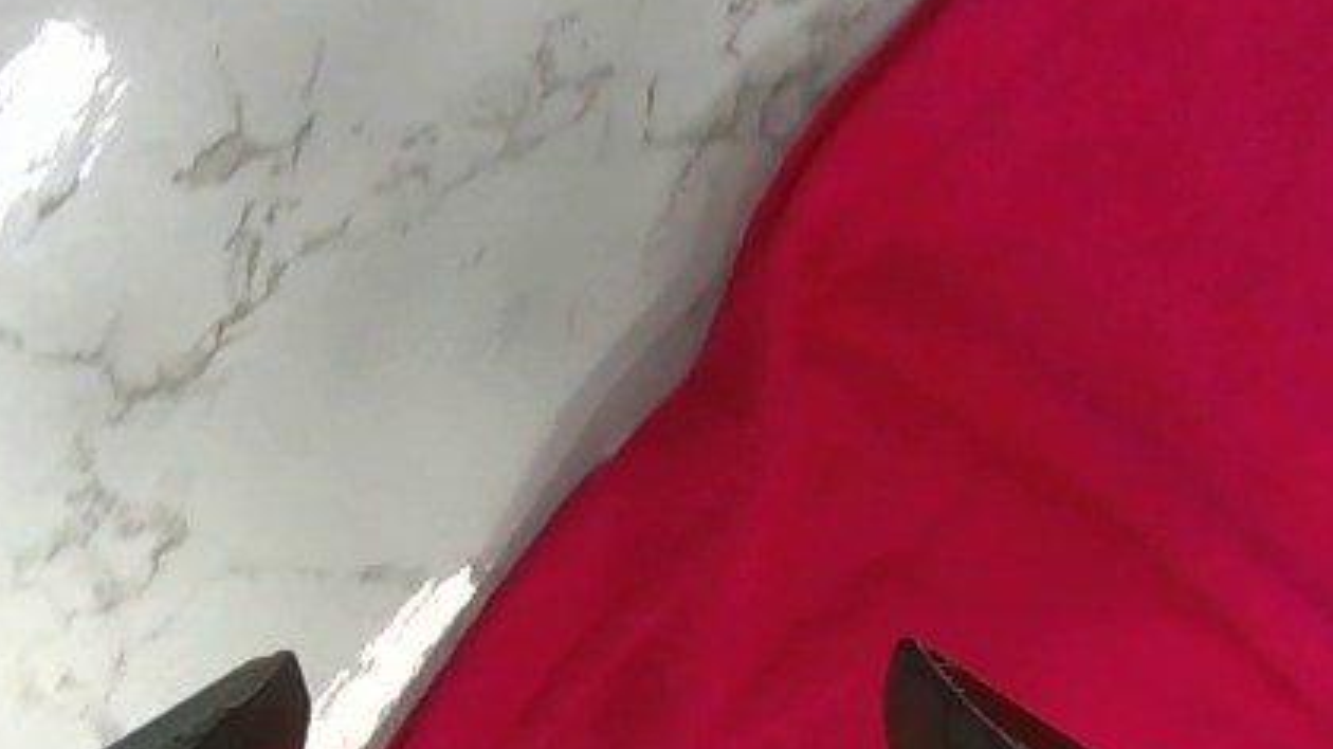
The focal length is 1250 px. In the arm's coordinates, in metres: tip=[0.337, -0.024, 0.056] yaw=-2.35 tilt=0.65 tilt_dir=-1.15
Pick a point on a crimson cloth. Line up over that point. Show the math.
Crimson cloth: at (1144, 369)
Going straight down, the gripper lands at: (513, 576)
Offset right in the image ≈ 0.107 m
Offset up in the image ≈ 0.027 m
Image right, in the arm's axes = (cos(yaw), sin(yaw)) = (cos(-2.35), sin(-2.35)) = (-0.703, -0.711)
Image up, in the arm's axes = (-sin(yaw), cos(yaw)) = (0.711, -0.703)
Move = offset right · image right + offset up · image up = 0.107 · (-0.703, -0.711) + 0.027 · (0.711, -0.703) = (-0.056, -0.095) m
Goal = tip + move = (0.337, -0.024) + (-0.056, -0.095) = (0.281, -0.119) m
Distance to move = √((-0.056)² + (-0.095)²) = 0.110 m
Lined up before the move (within 0.02 m)? 0.110 ≥ 0.02, so no
